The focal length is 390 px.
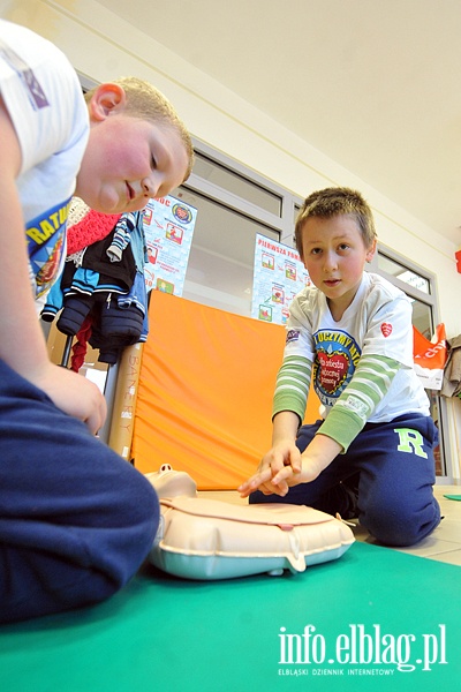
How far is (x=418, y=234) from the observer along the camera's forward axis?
3.79 m

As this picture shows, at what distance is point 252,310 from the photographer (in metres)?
2.32

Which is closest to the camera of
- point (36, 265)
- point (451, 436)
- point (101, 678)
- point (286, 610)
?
point (101, 678)

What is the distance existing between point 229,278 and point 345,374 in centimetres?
156

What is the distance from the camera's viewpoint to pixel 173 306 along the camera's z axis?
190 cm

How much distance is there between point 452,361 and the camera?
3.49 m

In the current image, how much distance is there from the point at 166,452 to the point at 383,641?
52.4 inches

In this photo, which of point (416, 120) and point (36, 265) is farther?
point (416, 120)

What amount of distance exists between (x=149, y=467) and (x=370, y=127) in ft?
8.92

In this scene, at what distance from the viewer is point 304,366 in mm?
984

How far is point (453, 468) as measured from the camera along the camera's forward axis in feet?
11.3

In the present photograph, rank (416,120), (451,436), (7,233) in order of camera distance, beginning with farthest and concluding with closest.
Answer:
(451,436)
(416,120)
(7,233)

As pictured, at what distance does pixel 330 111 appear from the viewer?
2.68m

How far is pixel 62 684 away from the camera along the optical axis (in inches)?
11.0

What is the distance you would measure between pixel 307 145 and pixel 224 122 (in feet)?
2.54

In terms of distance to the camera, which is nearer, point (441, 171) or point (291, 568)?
point (291, 568)

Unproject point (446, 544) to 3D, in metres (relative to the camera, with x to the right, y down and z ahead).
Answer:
(0.43, 0.39, 0.78)

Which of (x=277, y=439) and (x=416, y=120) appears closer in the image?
(x=277, y=439)

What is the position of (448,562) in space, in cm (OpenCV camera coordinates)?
(35, 35, 64)

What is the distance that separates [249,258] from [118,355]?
121 centimetres

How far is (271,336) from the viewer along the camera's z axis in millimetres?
2186

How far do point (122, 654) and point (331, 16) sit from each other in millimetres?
2784

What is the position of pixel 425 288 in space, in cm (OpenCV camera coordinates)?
(192, -56, 388)
